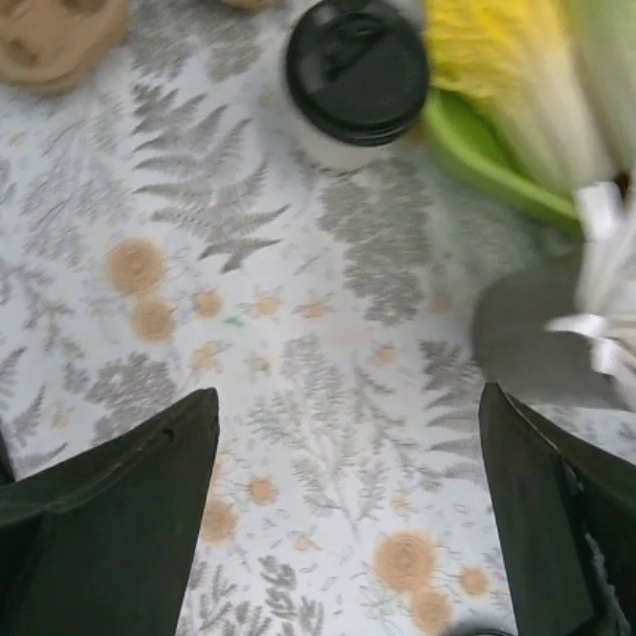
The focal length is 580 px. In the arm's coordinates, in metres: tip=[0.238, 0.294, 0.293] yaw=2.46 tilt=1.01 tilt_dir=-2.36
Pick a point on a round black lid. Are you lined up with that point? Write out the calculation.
Round black lid: pixel (356, 58)
Going straight down, the gripper lands at: (291, 401)
Offset right in the image: about 0.028 m
Offset up in the image: about 0.194 m
Image right, in the arm's axes = (cos(yaw), sin(yaw)) = (cos(2.46), sin(2.46)) = (-0.777, 0.630)
Image up, in the arm's axes = (-sin(yaw), cos(yaw)) = (-0.630, -0.777)
Move = offset right * image right + offset up * image up = 0.028 * (-0.777, 0.630) + 0.194 * (-0.630, -0.777) = (-0.144, -0.133) m
New position = tip + move = (0.238, 0.294) + (-0.144, -0.133) = (0.094, 0.161) m
Length of the move = sqrt((-0.144)^2 + (-0.133)^2) = 0.196 m
Lined up (within 0.02 m)? 0.196 >= 0.02, so no
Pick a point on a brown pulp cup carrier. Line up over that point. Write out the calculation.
Brown pulp cup carrier: pixel (37, 25)
Going straight down, the gripper lands at: (291, 401)
Offset right in the image: about -0.180 m
Offset up in the image: about 0.257 m
Image right, in the arm's axes = (cos(yaw), sin(yaw)) = (cos(2.46), sin(2.46)) = (-0.777, 0.630)
Image up, in the arm's axes = (-sin(yaw), cos(yaw)) = (-0.630, -0.777)
Move = offset right * image right + offset up * image up = -0.180 * (-0.777, 0.630) + 0.257 * (-0.630, -0.777) = (-0.022, -0.313) m
New position = tip + move = (0.238, 0.294) + (-0.022, -0.313) = (0.216, -0.019) m
Length of the move = sqrt((-0.022)^2 + (-0.313)^2) = 0.314 m
Lined up already (within 0.02 m)? 0.314 >= 0.02, so no
